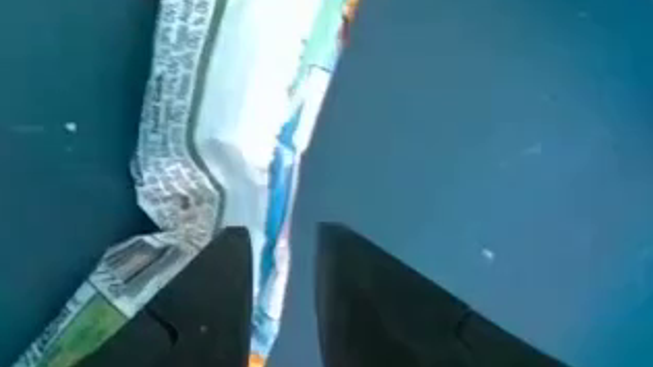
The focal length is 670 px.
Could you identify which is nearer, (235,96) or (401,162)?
(235,96)

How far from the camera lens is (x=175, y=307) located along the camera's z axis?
73 millimetres

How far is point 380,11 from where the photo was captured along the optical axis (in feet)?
0.495

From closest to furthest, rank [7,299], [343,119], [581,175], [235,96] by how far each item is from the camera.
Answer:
[235,96] → [7,299] → [343,119] → [581,175]

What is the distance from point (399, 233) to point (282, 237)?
2.05 inches

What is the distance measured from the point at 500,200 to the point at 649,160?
0.142ft

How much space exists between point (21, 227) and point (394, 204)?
85 mm

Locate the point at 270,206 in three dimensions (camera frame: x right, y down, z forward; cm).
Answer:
(-1.0, 0.4, 11.6)

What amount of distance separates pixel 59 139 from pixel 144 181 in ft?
0.077

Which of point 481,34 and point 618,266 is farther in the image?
point 618,266

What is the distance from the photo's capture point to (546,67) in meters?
0.170

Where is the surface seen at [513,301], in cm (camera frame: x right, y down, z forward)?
(4.6, 2.9, 18.3)

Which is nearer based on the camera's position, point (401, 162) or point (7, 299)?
point (7, 299)

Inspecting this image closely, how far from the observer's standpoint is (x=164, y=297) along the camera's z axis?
0.076 meters

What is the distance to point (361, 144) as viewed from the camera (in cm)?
15.7

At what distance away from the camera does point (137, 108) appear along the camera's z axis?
0.135 meters

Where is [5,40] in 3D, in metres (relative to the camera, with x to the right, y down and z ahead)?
(-0.063, -0.028, 0.122)

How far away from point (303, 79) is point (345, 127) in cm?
4.0

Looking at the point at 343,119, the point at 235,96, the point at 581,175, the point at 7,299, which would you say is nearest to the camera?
the point at 235,96

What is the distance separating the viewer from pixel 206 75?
0.114 meters

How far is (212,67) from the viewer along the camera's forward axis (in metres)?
0.114

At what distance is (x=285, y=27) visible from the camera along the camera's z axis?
0.371 feet
